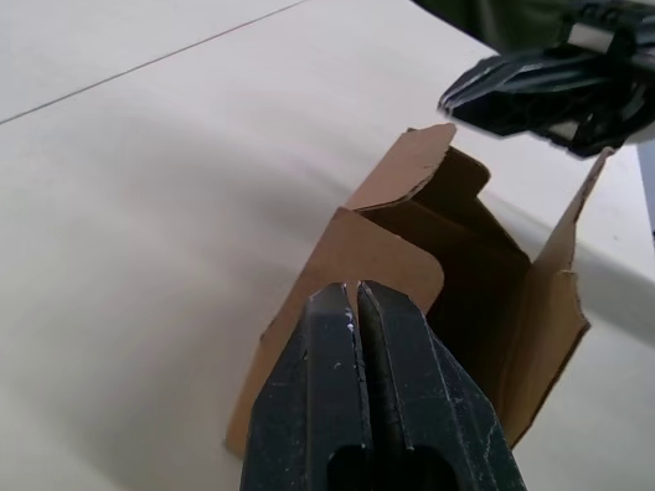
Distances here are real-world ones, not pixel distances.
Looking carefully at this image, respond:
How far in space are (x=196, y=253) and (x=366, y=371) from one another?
179 millimetres

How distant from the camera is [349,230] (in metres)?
0.127

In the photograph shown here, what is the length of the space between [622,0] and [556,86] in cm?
6.1

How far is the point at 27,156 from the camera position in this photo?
0.795ft

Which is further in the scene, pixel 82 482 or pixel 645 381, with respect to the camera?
pixel 645 381

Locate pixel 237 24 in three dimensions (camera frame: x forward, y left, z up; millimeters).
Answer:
(417, 77, 188)

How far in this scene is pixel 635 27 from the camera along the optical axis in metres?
0.195

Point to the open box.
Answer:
(454,285)

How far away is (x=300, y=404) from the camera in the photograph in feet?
0.202

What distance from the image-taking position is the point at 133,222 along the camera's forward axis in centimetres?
23.8

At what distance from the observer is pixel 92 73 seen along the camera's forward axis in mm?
294

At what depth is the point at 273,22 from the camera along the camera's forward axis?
1.529 feet

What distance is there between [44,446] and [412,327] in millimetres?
141

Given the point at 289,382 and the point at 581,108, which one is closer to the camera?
the point at 289,382

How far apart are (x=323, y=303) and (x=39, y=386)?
13.7cm

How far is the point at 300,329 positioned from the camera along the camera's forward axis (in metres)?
0.075

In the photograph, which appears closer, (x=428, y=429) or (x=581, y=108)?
(x=428, y=429)

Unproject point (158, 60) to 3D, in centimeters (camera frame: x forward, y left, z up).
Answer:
(35.0, 12.2, 13.4)
